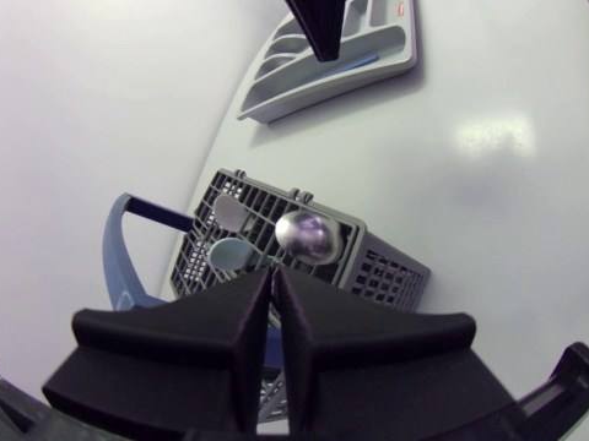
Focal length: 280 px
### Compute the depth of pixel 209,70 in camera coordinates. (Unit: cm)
around 72.4 centimetres

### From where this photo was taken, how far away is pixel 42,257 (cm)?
around 45.4 centimetres

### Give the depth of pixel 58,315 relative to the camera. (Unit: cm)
around 47.5 centimetres

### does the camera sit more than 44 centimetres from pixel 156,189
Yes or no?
yes

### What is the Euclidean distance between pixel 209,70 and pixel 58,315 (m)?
around 0.816 metres

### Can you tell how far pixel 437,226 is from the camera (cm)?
around 22.2 centimetres

